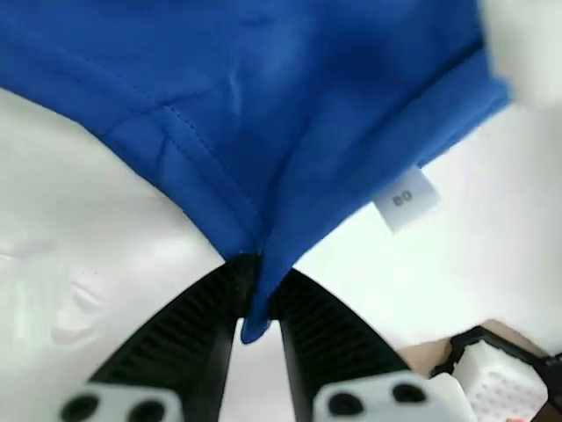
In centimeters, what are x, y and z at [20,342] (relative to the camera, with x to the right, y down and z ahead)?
(-11.7, 5.9, 17.8)

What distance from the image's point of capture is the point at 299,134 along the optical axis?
137 millimetres

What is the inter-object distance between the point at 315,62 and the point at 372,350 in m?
0.089

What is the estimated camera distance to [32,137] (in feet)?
0.440

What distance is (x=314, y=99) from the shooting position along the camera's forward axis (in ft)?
0.435

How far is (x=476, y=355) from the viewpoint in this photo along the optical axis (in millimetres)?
208

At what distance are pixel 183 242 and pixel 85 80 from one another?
6.8cm

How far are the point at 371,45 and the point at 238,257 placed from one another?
0.261 ft

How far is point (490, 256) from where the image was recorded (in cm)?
18.2

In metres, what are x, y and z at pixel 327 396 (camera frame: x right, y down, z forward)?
(0.009, 0.035, 0.074)

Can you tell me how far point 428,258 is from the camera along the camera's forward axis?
0.588ft

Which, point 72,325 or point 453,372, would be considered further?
point 453,372

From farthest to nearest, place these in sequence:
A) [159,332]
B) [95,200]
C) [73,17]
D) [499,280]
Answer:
1. [499,280]
2. [95,200]
3. [73,17]
4. [159,332]

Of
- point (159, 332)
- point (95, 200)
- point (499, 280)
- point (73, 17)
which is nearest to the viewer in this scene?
point (159, 332)

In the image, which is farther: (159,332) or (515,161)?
(515,161)

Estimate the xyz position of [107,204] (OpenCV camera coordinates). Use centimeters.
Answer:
(-6.5, -0.2, 14.9)

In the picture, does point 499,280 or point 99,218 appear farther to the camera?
point 499,280

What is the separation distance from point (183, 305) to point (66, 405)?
0.123 feet

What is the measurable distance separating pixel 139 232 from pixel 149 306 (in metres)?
0.039

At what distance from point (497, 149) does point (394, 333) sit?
0.103 meters

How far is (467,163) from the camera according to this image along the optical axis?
0.156 meters

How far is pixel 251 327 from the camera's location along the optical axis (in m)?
0.127

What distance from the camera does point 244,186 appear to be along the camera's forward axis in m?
0.145
